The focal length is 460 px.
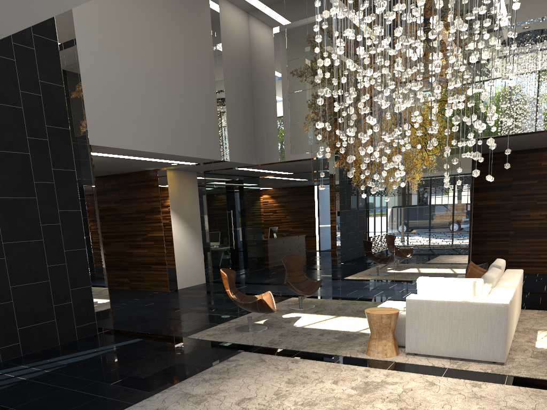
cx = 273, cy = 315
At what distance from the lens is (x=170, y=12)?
798 cm

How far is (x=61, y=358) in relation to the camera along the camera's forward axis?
588 cm

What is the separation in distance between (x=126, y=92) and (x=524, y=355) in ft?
22.4

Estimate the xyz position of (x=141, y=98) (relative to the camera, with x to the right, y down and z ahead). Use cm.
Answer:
(-217, -356, 756)

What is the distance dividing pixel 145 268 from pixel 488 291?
8.12 metres

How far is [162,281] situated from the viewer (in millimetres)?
10978

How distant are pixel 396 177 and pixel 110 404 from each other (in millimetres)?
3173

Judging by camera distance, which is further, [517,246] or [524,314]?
[517,246]

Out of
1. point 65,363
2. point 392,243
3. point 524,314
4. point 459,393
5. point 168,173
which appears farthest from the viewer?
point 168,173

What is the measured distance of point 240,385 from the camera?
459 centimetres

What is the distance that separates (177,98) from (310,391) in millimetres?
6407

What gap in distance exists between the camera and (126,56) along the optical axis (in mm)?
7240

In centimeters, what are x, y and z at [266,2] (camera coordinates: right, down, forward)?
(-15, -647, 952)

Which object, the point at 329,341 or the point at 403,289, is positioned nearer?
the point at 329,341

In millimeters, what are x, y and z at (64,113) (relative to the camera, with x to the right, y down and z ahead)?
(-2907, -2804, 6402)

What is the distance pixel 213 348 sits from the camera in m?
5.99

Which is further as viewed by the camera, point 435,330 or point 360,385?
point 435,330

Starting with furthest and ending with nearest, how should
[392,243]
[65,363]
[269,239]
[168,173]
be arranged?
[269,239] > [168,173] > [392,243] > [65,363]

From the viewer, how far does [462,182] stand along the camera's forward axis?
27.9 feet

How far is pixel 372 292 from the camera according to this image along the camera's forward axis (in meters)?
9.39

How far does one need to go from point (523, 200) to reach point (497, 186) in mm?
660

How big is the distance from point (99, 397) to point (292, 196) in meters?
16.7

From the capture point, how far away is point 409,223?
9.13 m
